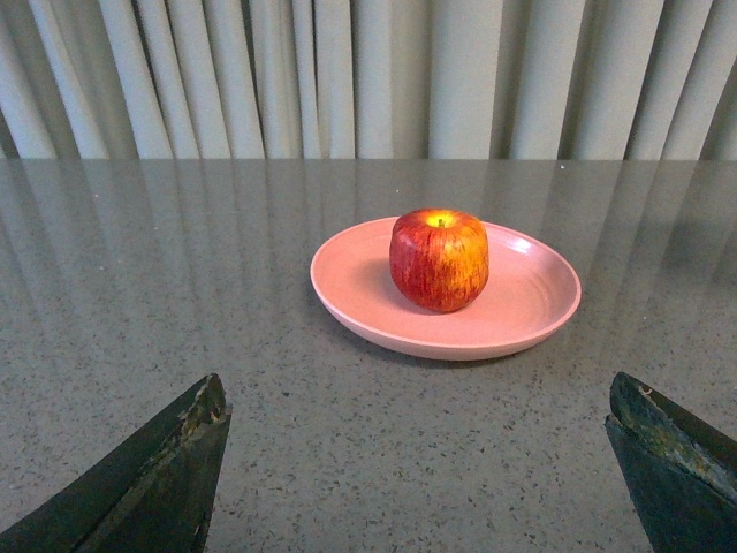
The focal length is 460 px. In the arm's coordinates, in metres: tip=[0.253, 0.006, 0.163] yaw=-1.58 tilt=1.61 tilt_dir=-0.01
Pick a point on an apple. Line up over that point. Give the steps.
Apple: at (439, 259)
Going straight down, the gripper lands: below the picture
Gap right in the picture ≈ 0.038 m
Gap up in the picture ≈ 0.191 m
Picture right, in the arm's axes = (cos(yaw), sin(yaw)) = (cos(-1.58), sin(-1.58)) = (-0.009, -1.000)
Picture up, in the arm's axes = (-sin(yaw), cos(yaw)) = (1.000, -0.009)
Move = gap right × picture right + gap up × picture up = 0.038 × (-0.009, -1.000) + 0.191 × (1.000, -0.009) = (0.191, -0.040) m
Target = tip + move = (0.253, 0.006) + (0.191, -0.040) = (0.444, -0.034) m
Distance to move = √(0.191² + (-0.040)²) = 0.195 m
Lined up already (within 0.02 m)? 0.195 ≥ 0.02, so no
